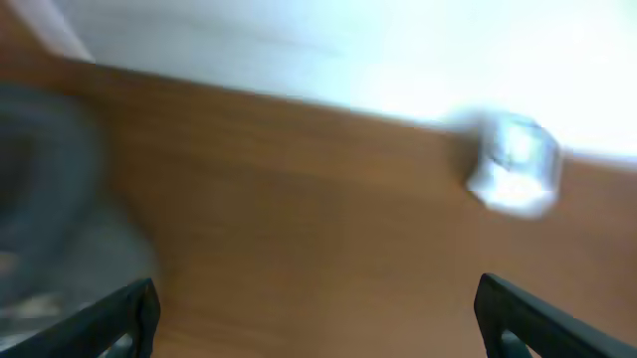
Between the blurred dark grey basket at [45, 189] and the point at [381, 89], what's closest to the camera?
blurred dark grey basket at [45, 189]
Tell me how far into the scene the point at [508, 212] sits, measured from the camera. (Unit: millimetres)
526
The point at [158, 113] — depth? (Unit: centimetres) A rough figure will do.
56
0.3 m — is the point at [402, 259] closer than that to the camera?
no
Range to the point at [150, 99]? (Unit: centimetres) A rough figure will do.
58
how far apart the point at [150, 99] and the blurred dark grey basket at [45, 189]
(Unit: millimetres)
220
